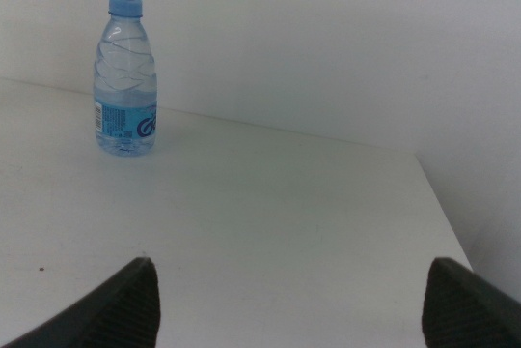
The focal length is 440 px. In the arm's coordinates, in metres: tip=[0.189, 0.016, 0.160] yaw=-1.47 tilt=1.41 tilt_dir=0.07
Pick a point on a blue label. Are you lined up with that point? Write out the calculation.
Blue label: at (122, 122)
Going straight down, the gripper lands: below the image
Gap right in the image ≈ -0.147 m
Gap up in the image ≈ 0.359 m
Image right, in the arm's axes = (cos(yaw), sin(yaw)) = (cos(-1.47), sin(-1.47)) = (0.101, -0.995)
Image up, in the arm's axes = (-sin(yaw), cos(yaw)) = (0.995, 0.101)
Move = gap right × image right + gap up × image up = -0.147 × (0.101, -0.995) + 0.359 × (0.995, 0.101) = (0.342, 0.183) m
New position = tip + move = (0.189, 0.016) + (0.342, 0.183) = (0.531, 0.199) m
Length of the move = √(0.342² + 0.183²) = 0.388 m
Lined up (within 0.02 m)? 0.388 ≥ 0.02, so no
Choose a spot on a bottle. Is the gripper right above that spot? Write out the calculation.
Bottle: at (124, 67)
Going straight down, the gripper lands: below the image
Gap right in the image ≈ -0.146 m
Gap up in the image ≈ 0.363 m
Image right, in the arm's axes = (cos(yaw), sin(yaw)) = (cos(-1.47), sin(-1.47)) = (0.101, -0.995)
Image up, in the arm's axes = (-sin(yaw), cos(yaw)) = (0.995, 0.101)
Move = gap right × image right + gap up × image up = -0.146 × (0.101, -0.995) + 0.363 × (0.995, 0.101) = (0.346, 0.182) m
New position = tip + move = (0.189, 0.016) + (0.346, 0.182) = (0.535, 0.198) m
Length of the move = √(0.346² + 0.182²) = 0.391 m
Lined up (within 0.02 m)? 0.391 ≥ 0.02, so no
